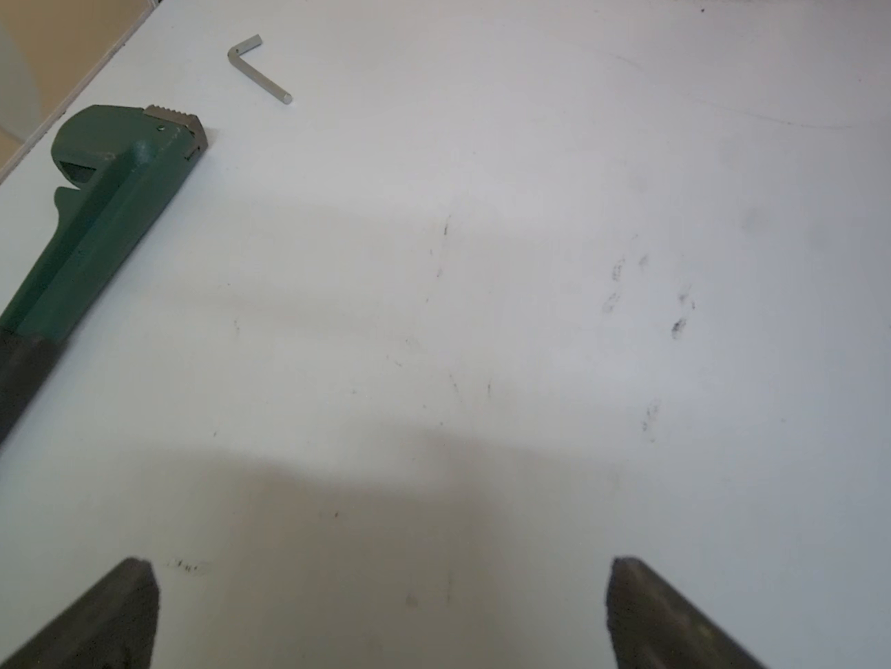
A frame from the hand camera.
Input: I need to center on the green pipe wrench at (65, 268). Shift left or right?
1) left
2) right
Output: 1
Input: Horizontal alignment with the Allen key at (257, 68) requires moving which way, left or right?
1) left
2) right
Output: 1
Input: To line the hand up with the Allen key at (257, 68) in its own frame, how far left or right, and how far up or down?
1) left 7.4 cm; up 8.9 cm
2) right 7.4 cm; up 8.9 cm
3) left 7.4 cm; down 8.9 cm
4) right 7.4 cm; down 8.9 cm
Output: 1
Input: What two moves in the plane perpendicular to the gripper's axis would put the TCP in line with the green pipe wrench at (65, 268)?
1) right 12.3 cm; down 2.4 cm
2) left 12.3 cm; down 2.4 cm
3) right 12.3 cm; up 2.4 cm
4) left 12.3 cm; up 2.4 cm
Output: 4
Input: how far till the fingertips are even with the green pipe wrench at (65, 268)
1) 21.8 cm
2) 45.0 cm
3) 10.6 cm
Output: 3
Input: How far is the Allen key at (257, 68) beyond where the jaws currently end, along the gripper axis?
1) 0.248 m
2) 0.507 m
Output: 1
